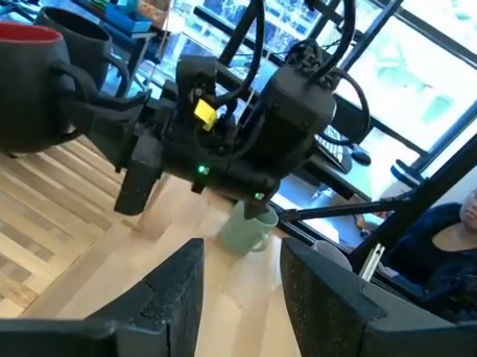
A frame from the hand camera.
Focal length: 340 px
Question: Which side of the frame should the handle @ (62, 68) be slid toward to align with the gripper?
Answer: right

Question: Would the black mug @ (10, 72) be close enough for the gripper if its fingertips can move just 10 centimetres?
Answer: No.

